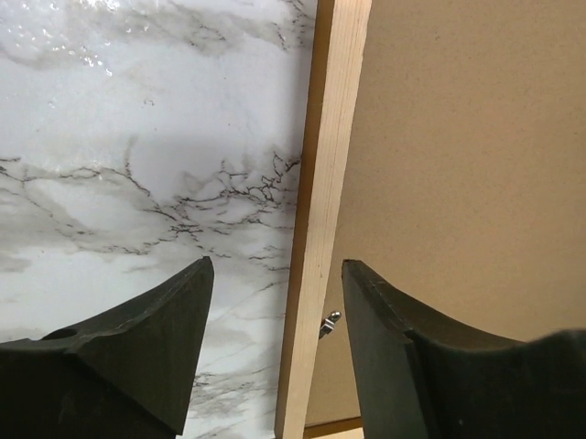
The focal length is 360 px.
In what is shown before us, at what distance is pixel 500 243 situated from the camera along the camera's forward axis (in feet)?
0.783

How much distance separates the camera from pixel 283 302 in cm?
21.4

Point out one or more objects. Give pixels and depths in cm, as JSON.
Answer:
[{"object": "small metal clip", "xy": [330, 320], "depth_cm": 22.7}]

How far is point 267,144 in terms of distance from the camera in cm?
16.8

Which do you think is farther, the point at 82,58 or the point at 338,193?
the point at 338,193

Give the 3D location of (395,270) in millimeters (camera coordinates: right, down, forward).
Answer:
(63, 29, 226)

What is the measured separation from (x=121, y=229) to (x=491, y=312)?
26.2cm

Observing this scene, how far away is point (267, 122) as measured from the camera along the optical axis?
164 mm

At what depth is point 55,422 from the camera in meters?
0.052

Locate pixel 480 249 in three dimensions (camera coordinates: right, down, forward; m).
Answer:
(0.122, 0.017, 0.236)

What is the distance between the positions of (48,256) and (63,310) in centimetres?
3.2

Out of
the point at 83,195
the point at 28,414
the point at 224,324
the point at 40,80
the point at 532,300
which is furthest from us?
the point at 532,300

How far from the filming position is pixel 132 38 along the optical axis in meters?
0.135

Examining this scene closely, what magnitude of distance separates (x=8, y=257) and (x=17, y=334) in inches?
1.77

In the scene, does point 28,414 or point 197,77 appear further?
point 197,77

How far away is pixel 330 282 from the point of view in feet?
0.703

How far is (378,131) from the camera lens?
0.180 m

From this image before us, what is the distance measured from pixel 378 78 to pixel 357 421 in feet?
0.797
